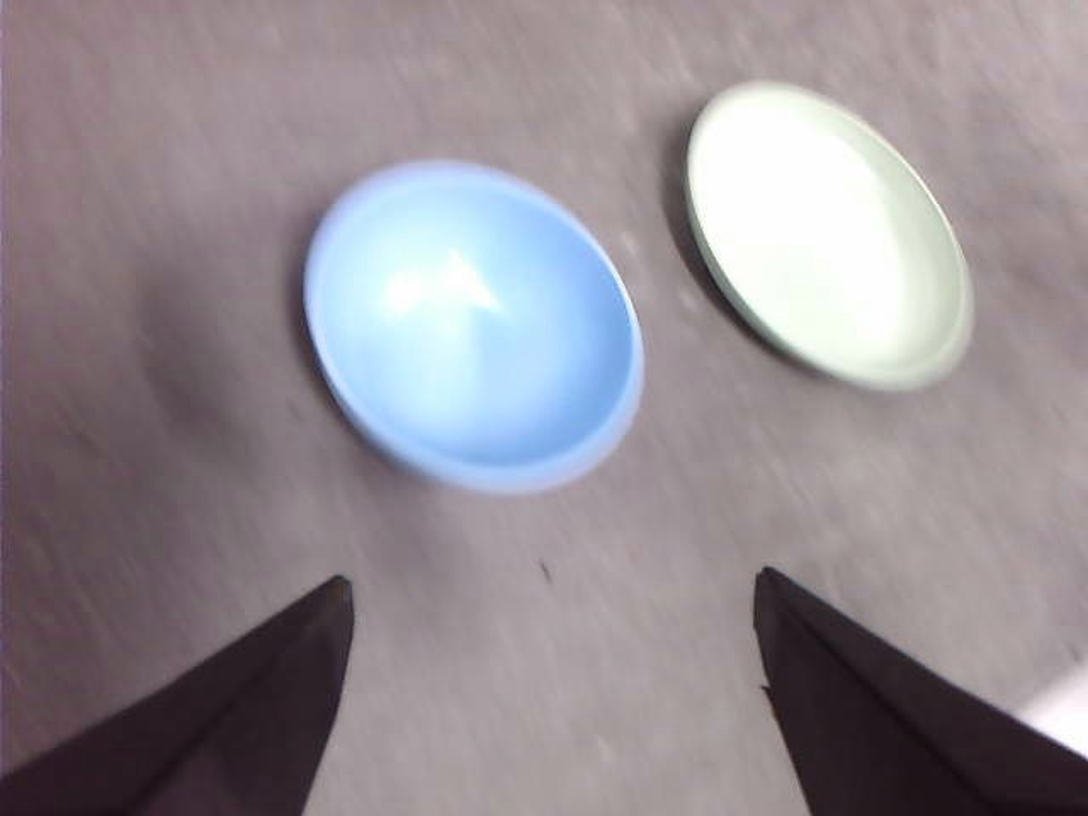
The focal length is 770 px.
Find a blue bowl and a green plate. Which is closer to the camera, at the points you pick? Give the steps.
Blue bowl: at (473, 325), depth ≈ 36.4 cm
Green plate: at (828, 232), depth ≈ 49.9 cm
Comparison: 36.4 < 49.9
Closer to the camera: blue bowl
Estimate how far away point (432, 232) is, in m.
0.35
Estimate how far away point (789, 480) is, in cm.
41.2
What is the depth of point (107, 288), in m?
0.31
